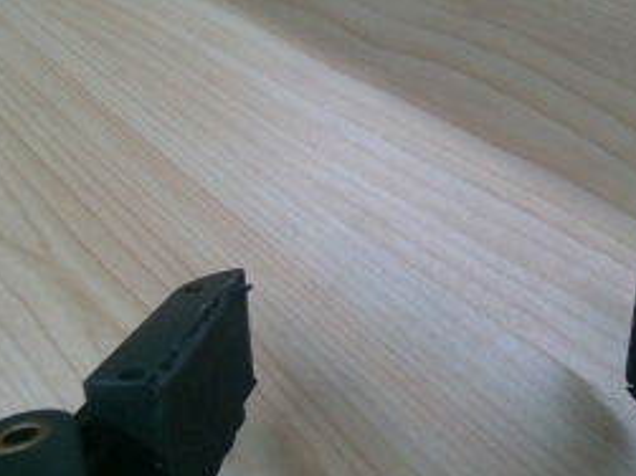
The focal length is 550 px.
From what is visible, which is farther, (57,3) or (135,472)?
(57,3)

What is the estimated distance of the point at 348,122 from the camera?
0.15 metres

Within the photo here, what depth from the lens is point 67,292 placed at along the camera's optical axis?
134mm

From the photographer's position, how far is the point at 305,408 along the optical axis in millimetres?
112

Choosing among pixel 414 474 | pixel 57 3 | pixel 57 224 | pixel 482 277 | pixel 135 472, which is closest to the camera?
pixel 135 472

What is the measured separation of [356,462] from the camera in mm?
105

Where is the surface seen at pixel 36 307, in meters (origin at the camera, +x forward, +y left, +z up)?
(0.133, 0.062, -0.016)

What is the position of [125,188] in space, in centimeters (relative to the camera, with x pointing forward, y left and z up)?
(14.9, 4.8, 1.2)

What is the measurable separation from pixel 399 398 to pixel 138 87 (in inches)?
4.66

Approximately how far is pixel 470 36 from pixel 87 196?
0.12 metres

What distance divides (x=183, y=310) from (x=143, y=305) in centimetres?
5.3

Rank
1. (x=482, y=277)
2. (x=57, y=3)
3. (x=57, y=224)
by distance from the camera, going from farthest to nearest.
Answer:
1. (x=57, y=3)
2. (x=57, y=224)
3. (x=482, y=277)

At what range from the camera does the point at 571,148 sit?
141 millimetres

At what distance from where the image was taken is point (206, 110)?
0.532 feet

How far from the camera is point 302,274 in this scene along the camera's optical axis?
12.9 cm

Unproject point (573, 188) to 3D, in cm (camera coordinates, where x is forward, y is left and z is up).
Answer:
(13.3, -6.5, 1.3)

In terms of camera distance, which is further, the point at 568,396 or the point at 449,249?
the point at 449,249

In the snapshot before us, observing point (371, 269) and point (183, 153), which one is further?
point (183, 153)

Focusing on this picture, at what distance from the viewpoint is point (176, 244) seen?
0.453ft

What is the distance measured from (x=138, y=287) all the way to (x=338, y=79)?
8.1 centimetres

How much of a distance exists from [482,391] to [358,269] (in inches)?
1.55

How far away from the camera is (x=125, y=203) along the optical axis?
14.6 cm

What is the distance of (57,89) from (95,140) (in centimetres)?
2.6
